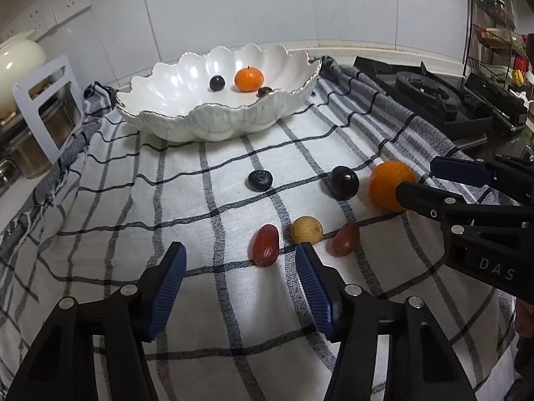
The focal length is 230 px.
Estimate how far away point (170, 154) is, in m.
0.264
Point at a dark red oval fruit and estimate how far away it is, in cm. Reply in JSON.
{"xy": [266, 244], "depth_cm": 15.4}
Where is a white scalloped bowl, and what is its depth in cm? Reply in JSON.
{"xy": [173, 105], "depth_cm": 33.8}
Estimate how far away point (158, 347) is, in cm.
11.8
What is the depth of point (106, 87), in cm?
37.7
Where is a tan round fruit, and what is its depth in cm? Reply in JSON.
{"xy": [305, 229], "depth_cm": 15.0}
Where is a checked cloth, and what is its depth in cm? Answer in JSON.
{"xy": [241, 348], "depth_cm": 11.6}
